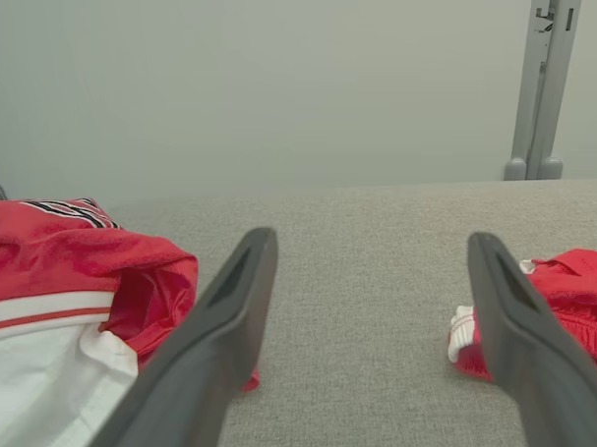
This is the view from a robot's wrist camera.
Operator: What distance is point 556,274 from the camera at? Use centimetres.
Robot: about 26.6 centimetres
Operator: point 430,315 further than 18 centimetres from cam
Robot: yes
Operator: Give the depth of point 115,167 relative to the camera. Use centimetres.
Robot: about 93.0 centimetres
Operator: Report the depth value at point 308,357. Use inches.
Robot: about 12.1 inches
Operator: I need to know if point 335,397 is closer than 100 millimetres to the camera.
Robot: no
